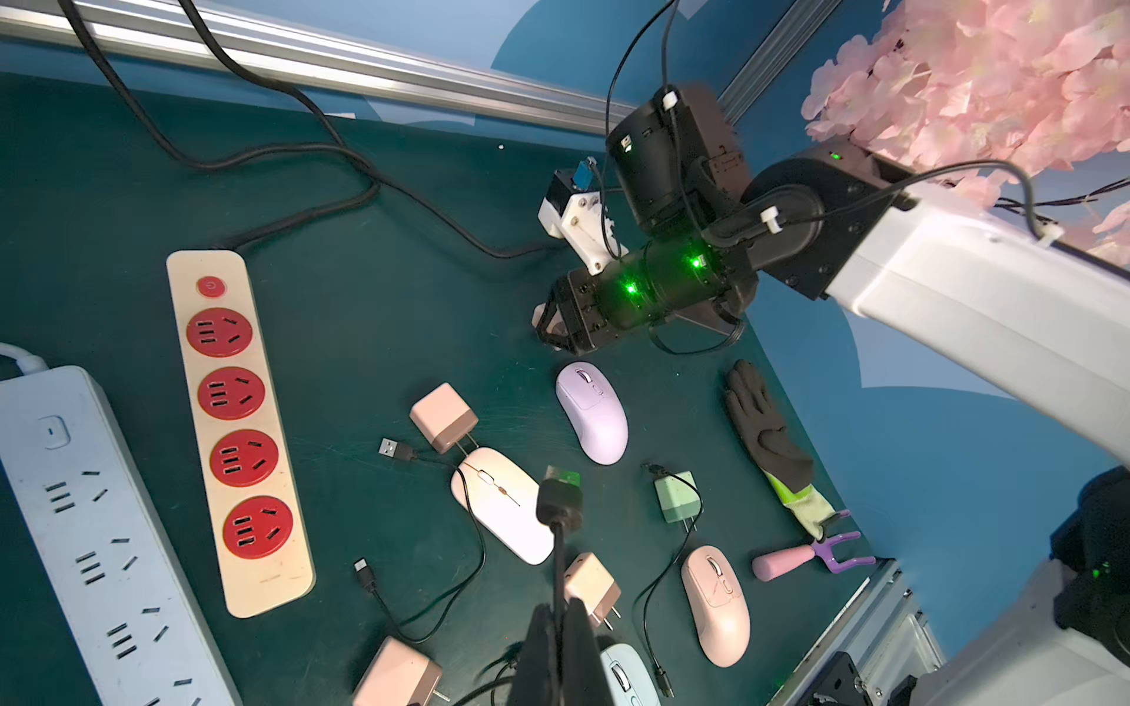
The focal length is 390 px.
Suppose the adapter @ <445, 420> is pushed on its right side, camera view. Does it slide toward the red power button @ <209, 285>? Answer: Yes
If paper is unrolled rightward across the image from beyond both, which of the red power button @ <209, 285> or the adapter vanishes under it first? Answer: The red power button
